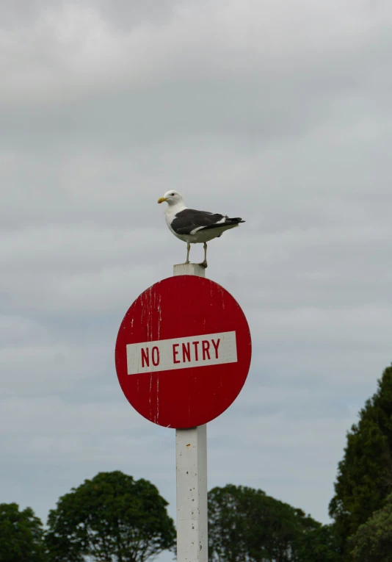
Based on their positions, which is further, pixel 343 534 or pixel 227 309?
pixel 343 534

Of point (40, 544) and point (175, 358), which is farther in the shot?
point (40, 544)

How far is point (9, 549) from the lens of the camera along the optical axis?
36.2 meters

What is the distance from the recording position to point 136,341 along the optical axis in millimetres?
6828

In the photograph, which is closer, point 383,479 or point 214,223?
point 214,223

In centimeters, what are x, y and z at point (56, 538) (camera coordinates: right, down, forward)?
(-574, 1064, 4028)

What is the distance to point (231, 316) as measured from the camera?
6590mm

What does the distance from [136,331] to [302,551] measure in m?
36.3

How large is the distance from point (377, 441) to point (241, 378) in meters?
33.9

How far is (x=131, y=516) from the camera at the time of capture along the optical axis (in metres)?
39.7

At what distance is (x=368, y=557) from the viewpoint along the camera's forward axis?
32.3 meters

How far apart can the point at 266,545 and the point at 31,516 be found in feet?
36.1

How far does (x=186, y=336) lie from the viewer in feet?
21.7

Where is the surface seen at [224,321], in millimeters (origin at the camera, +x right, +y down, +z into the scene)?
(191, 273, 6590)

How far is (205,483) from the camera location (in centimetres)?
652

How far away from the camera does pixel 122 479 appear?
41594 millimetres

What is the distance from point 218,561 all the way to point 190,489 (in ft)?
127

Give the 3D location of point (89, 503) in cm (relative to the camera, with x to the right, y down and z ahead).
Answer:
(-438, 912, 4000)

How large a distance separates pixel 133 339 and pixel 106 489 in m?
34.9

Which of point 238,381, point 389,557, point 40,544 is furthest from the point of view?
point 40,544

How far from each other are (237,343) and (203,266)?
691 mm

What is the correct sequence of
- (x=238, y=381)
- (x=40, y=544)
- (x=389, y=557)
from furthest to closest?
(x=40, y=544), (x=389, y=557), (x=238, y=381)

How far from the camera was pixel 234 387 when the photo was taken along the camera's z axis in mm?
6453
